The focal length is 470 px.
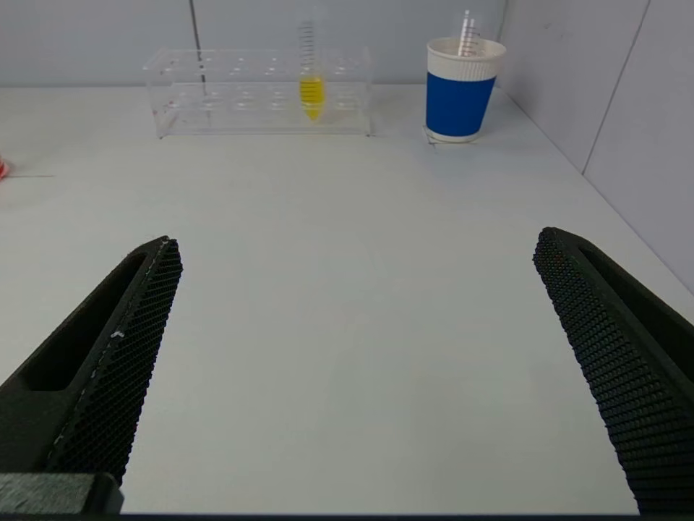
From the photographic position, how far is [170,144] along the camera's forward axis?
1.629 ft

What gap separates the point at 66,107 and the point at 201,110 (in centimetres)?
20.3

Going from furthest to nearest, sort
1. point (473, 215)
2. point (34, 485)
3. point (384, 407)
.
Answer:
point (473, 215) → point (384, 407) → point (34, 485)

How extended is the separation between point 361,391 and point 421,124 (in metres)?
0.378

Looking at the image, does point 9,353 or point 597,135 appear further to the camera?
point 597,135

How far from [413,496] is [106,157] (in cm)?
43.2

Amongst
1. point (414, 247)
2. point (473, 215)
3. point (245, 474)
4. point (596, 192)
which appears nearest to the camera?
point (245, 474)

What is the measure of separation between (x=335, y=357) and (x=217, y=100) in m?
0.361

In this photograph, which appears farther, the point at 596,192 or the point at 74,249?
the point at 596,192

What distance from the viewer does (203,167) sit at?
1.497ft

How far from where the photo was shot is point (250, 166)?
0.461m

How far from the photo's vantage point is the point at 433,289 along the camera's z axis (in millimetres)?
325

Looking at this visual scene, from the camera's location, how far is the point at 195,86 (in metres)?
0.505

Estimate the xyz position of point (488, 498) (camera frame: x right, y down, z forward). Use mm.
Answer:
(63, 107, 213)

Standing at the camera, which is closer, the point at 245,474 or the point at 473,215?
the point at 245,474

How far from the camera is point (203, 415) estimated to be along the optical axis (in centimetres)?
24.0

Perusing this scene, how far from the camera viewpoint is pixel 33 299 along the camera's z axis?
0.303 metres

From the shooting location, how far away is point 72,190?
0.415m

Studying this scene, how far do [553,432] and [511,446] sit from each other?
0.081ft

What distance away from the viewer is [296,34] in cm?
62.3

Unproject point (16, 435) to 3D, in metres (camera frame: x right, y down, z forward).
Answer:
(-0.048, 0.025, 0.065)

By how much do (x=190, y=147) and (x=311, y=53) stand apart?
24.1 centimetres

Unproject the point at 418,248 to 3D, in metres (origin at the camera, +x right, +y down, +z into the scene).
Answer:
(0.053, -0.009, 0.361)
